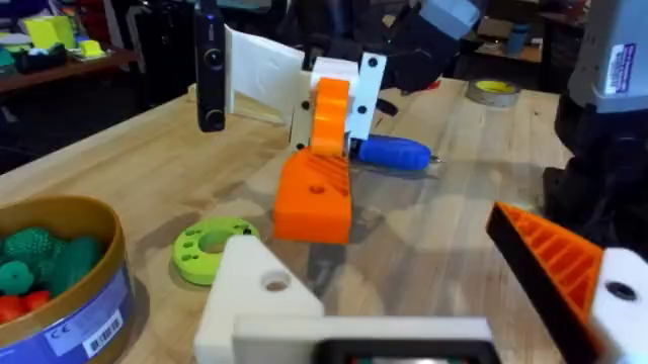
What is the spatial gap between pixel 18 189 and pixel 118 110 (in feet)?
8.500

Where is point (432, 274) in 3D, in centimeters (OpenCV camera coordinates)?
(11.5, 9.1, 37.9)

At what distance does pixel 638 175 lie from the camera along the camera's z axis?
369 mm

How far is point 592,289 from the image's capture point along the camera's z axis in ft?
0.485

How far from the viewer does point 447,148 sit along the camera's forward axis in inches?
24.00

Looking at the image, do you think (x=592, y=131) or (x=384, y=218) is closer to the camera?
(x=592, y=131)

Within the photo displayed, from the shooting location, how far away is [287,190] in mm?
187

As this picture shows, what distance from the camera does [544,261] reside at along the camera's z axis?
0.531ft

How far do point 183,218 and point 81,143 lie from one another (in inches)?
11.73

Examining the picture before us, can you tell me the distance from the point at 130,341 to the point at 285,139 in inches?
15.59

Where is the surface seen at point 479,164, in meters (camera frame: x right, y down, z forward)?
(0.243, -0.033, 0.567)

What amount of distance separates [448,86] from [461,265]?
59.7 cm

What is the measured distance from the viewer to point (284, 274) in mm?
139

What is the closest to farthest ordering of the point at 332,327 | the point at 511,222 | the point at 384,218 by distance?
the point at 332,327 < the point at 511,222 < the point at 384,218

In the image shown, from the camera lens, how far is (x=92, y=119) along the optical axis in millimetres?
2612

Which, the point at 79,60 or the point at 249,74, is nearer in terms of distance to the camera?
the point at 249,74

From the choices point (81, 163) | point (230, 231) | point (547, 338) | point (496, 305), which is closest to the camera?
point (547, 338)

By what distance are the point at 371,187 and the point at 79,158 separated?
0.442 m

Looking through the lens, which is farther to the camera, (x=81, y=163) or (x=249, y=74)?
(x=81, y=163)

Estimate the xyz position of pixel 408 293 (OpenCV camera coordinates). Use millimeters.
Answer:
(85, 104, 357)

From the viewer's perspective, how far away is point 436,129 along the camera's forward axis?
66.9 cm

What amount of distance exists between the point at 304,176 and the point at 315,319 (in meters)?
0.095

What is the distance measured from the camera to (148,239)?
0.415m
